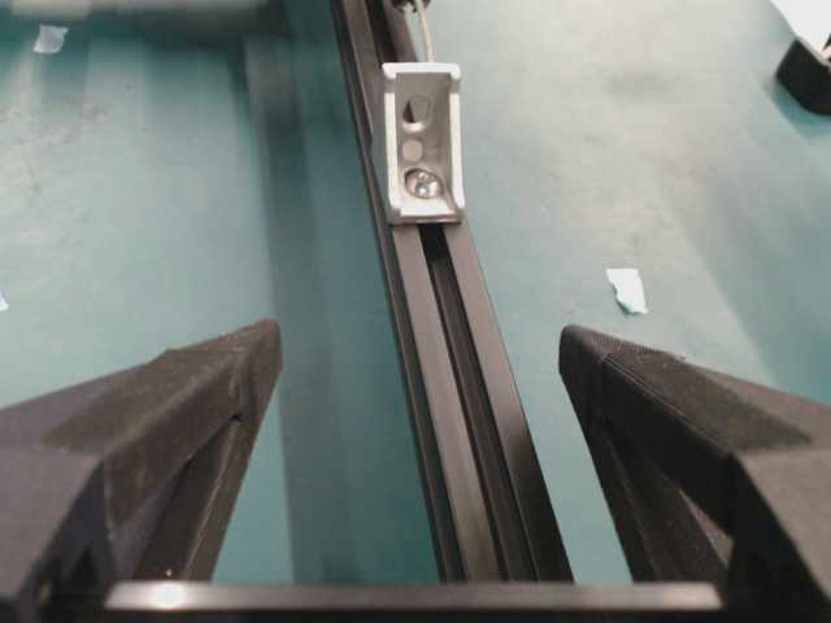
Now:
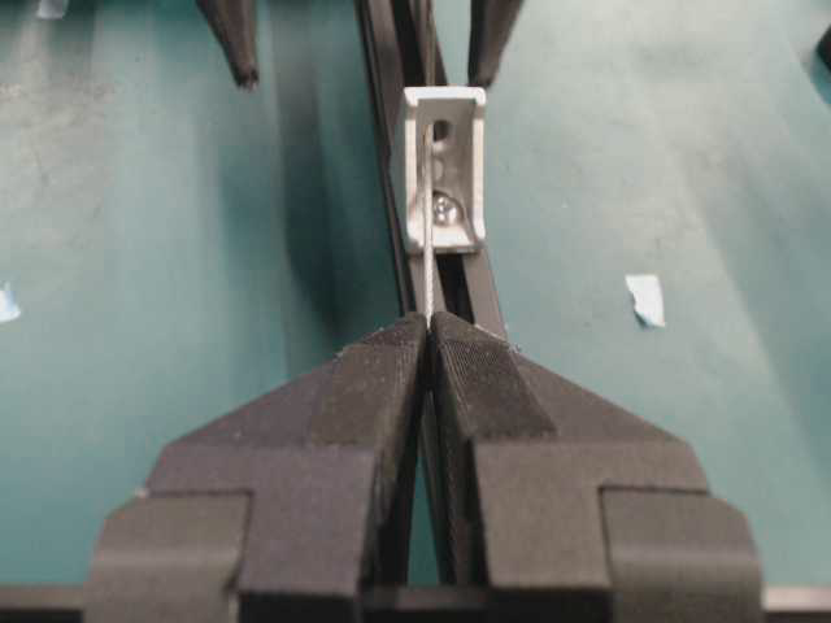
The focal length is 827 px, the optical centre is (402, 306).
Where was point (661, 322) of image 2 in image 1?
[643, 309]
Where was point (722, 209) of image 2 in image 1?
[696, 211]
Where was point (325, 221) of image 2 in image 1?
[310, 222]
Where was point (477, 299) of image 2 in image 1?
[461, 267]
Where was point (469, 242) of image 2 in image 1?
[450, 211]
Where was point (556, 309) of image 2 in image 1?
[539, 299]
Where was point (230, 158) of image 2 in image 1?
[218, 169]
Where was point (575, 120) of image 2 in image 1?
[550, 135]
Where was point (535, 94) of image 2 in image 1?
[510, 114]
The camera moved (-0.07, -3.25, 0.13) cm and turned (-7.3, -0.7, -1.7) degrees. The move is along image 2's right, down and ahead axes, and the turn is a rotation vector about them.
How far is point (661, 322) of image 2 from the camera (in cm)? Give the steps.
Same point in image 1: (643, 309)
Lens distortion: small
Without the rotation = (643, 309) rotated by (7.3, 0.7, 1.7) degrees = (657, 210)
Disparity in y = 210 − 322 = -112 px
Pixels from centre = 210 − 306 = -96 px
Depth = (focal length × move down − pixels from centre × move ahead) ÷ disparity = (827 × (-3.25) − (-96) × 0.13) ÷ (-112) = (-2687.75 − (-12.48)) ÷ (-112) = -2675.27 ÷ (-112) = 23.9 cm
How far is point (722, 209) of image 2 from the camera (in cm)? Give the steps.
Same point in image 1: (696, 211)
Lens distortion: small
Without the rotation = (696, 211) rotated by (7.3, 0.7, 1.7) degrees = (719, 111)
Disparity in y = 111 − 209 = -98 px
Pixels from centre = 111 − 306 = -195 px
Depth = (focal length × move down − pixels from centre × move ahead) ÷ disparity = (827 × (-3.25) − (-195) × 0.13) ÷ (-98) = (-2687.75 − (-25.35)) ÷ (-98) = -2662.4 ÷ (-98) = 27.2 cm
